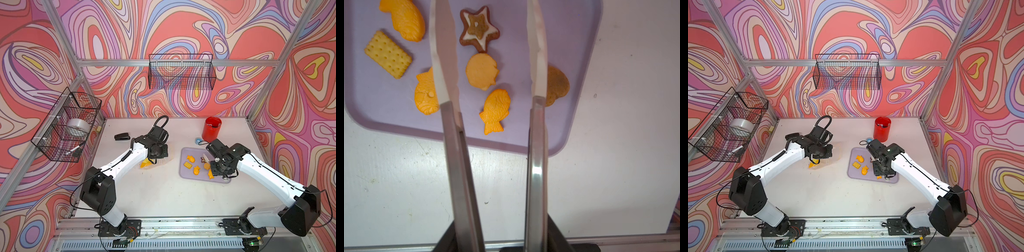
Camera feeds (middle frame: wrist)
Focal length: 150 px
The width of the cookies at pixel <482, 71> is 4.0 centimeters.
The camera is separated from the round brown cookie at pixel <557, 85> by 21.0 centimeters.
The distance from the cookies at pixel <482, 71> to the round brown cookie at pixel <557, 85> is 10.8 centimeters.
